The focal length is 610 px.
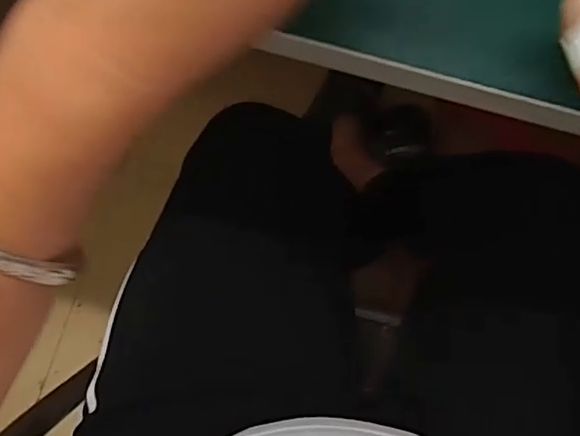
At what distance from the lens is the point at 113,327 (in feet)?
1.697

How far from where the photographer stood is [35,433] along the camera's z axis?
43.8 cm

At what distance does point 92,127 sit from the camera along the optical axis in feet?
0.604

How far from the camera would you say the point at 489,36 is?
11.81 inches

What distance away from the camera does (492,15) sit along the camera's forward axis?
0.300 metres

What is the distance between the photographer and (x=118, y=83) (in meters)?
0.181

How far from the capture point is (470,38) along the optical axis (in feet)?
0.987
